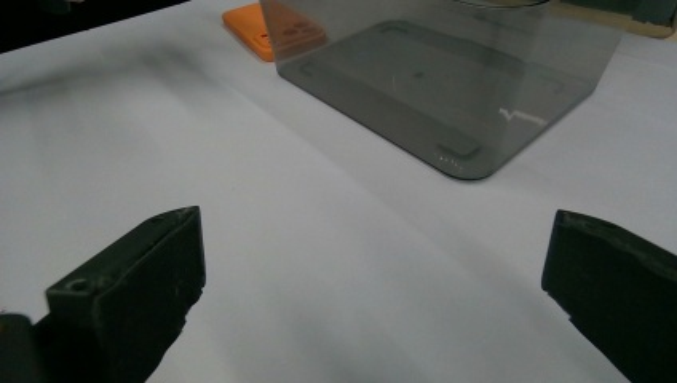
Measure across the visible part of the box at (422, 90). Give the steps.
Real size ≈ 21.9 cm
Edge pixels: (302, 90), (593, 90)
Size in pixels = 593 − 302 = 291 px
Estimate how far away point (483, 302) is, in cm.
15.6
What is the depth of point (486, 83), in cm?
16.4
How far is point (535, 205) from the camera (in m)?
0.19
